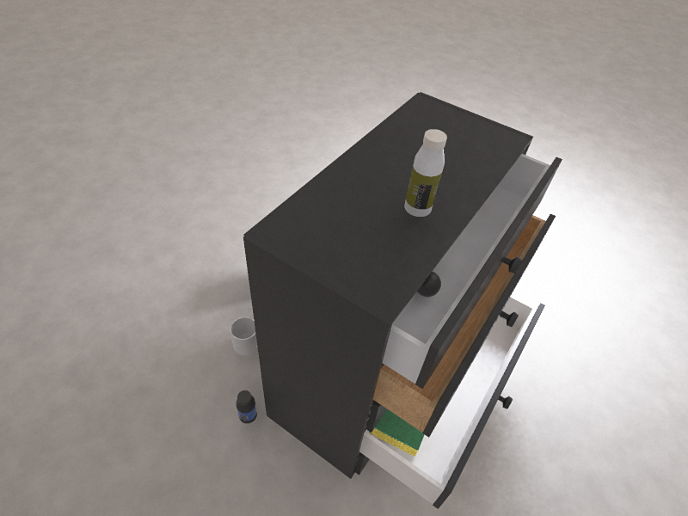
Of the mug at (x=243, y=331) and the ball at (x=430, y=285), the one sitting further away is the mug.
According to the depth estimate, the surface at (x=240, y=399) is 41.0in from the camera.
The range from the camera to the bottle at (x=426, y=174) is 26.0in.
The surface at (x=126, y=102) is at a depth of 76.8in.
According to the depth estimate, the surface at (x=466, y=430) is 39.1in from the camera.
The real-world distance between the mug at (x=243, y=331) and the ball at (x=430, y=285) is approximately 26.4in.
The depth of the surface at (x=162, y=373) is 46.2in.
